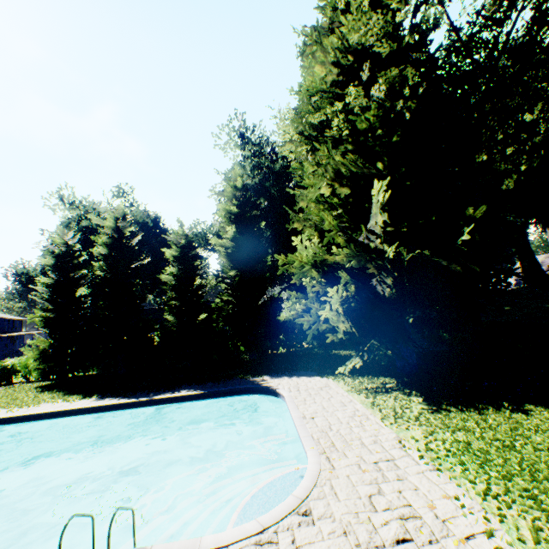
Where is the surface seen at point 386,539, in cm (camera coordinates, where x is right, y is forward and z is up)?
(180, 441, -425)

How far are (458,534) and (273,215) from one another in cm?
3336

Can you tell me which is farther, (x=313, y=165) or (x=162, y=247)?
(x=162, y=247)

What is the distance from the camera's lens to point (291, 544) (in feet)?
14.7

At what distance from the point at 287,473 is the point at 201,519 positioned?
7.29ft

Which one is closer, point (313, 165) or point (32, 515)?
point (32, 515)

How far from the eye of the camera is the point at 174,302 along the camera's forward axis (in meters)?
22.7

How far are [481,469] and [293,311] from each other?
40.4 ft

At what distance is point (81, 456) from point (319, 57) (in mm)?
23442

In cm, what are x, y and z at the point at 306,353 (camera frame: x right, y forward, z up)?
(262, 2239, -647)

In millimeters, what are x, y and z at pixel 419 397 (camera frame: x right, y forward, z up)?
(5553, 10484, -4702)

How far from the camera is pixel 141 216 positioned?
41.8 meters

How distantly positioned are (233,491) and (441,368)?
463 inches

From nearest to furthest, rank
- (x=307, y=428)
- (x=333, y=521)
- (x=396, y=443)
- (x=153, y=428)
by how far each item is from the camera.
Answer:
(x=333, y=521)
(x=396, y=443)
(x=307, y=428)
(x=153, y=428)

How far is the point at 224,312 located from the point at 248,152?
1908 cm

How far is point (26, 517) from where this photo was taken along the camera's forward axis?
9.59 metres

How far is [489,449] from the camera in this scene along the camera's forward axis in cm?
657

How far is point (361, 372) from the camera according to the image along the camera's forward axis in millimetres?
14852

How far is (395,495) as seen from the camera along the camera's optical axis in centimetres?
538

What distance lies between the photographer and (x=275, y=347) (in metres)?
25.1

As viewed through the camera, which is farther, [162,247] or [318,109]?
[162,247]

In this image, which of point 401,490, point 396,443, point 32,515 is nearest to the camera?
point 401,490

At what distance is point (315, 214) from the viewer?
17.6 metres
